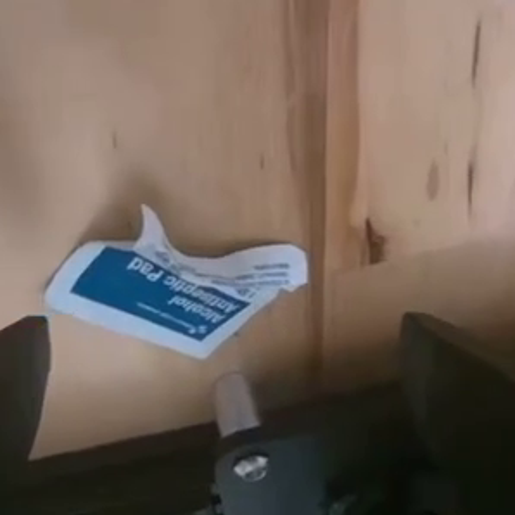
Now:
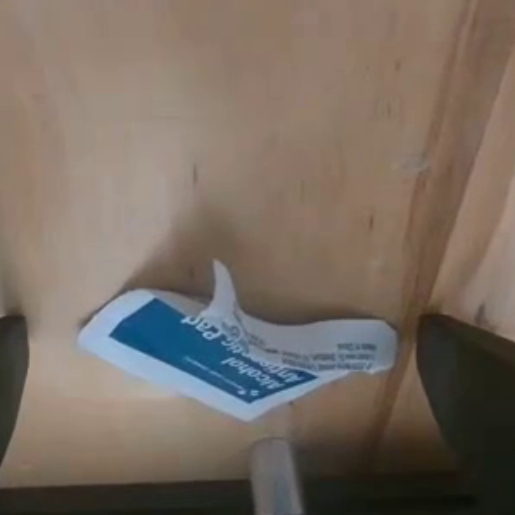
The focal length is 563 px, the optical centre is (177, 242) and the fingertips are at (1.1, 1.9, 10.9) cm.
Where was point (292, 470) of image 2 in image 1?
[249, 397]
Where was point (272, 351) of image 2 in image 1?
[201, 275]
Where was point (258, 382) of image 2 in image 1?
[203, 317]
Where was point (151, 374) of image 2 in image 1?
[112, 323]
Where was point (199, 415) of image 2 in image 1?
[161, 360]
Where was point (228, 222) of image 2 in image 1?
[150, 177]
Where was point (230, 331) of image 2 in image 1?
[164, 261]
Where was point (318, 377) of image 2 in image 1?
[252, 303]
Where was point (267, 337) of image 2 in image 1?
[196, 266]
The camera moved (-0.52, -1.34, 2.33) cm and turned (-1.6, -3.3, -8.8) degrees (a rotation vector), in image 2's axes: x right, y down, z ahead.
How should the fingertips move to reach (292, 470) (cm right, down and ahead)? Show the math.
In image 1: (249, 397)
Lens distortion: small
With the camera's turn undone = (249, 397) rotated by (1.6, 3.3, 8.8) degrees = (258, 393)
Disparity in y = 393 − 470 = -77 px
Pixels from centre = 393 − 242 = 151 px
Depth = (focal length × move down − pixels from centre × move ahead) ÷ disparity = (563 × (-1.34) − 151 × 2.33) ÷ (-77) = (-754.42 − 351.83) ÷ (-77) = -1106.25 ÷ (-77) = 14.4 cm
Right of the camera = (x − centre x) × depth ÷ focal length = (292 − 177) × 14.4 ÷ 563 = 2.9 cm
Down from the camera = (y − centre y) × depth ÷ focal length = (470 − 242) × 14.4 ÷ 563 = 5.8 cm
Offset = (right, down, depth) − fingertips = (2.9, 5.8, 14.4) − (1.1, 1.9, 10.9) = (1.8, 3.9, 3.5) cm
Between the fingers? no
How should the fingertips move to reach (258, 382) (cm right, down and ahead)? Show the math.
In image 1: (203, 317)
Lens distortion: small
With the camera's turn undone = (203, 317) rotated by (1.6, 3.3, 8.8) degrees = (225, 307)
Disparity in y = 307 − 382 = -75 px
Pixels from centre = 307 − 242 = 65 px
Depth = (focal length × move down − pixels from centre × move ahead) ÷ disparity = (563 × (-1.34) − 65 × 2.33) ÷ (-75) = (-754.42 − 151.45) ÷ (-75) = -905.87 ÷ (-75) = 12.1 cm
Right of the camera = (x − centre x) × depth ÷ focal length = (258 − 177) × 12.1 ÷ 563 = 1.7 cm
Down from the camera = (y − centre y) × depth ÷ focal length = (382 − 242) × 12.1 ÷ 563 = 3.0 cm
Offset = (right, down, depth) − fingertips = (1.7, 3.0, 12.1) − (1.1, 1.9, 10.9) = (0.6, 1.1, 1.2) cm
Between the fingers? maybe
